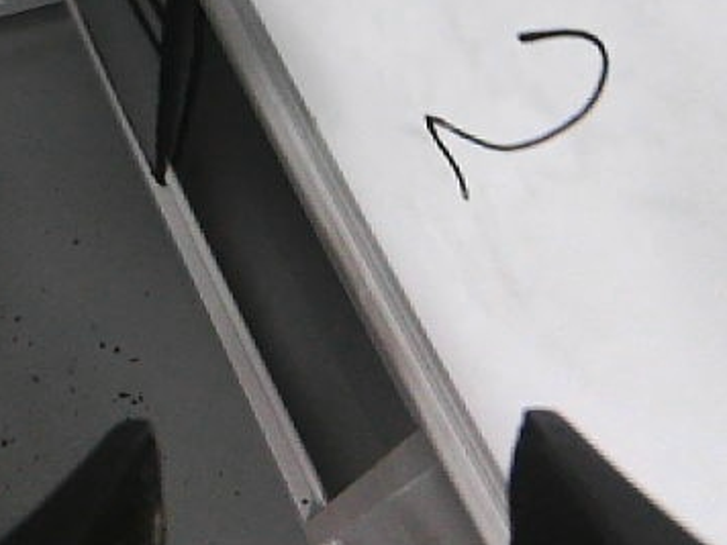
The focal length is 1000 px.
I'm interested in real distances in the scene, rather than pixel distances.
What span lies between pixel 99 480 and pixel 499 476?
0.281m

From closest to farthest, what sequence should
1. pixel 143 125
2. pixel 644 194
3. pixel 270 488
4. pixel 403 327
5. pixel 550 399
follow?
pixel 644 194, pixel 550 399, pixel 403 327, pixel 143 125, pixel 270 488

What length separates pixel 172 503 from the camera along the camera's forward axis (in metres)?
1.152

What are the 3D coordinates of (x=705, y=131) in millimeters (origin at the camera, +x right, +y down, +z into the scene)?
(103, -42, 301)

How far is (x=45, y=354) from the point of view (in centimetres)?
118.0

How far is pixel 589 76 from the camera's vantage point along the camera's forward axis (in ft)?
1.056

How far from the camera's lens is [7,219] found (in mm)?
1227

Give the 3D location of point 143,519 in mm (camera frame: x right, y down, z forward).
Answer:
(-22, 24, 100)

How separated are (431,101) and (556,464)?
0.893 ft

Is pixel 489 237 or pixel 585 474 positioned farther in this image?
pixel 489 237

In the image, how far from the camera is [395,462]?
1.736ft

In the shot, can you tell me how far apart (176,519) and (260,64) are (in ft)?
2.764

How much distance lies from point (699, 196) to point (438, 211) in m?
0.095

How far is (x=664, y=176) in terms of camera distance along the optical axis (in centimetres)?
31.0

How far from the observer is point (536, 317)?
1.129 ft

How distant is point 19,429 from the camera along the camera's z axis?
1140mm

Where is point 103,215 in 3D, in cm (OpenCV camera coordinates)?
(-32.8, -7.2, 125.4)

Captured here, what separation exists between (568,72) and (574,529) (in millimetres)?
254

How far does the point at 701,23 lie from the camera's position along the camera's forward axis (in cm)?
29.8

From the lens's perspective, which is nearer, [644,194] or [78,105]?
[644,194]

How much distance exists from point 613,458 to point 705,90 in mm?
122

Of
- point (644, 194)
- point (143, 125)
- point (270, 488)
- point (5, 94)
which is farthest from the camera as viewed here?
point (5, 94)

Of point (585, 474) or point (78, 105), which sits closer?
point (585, 474)
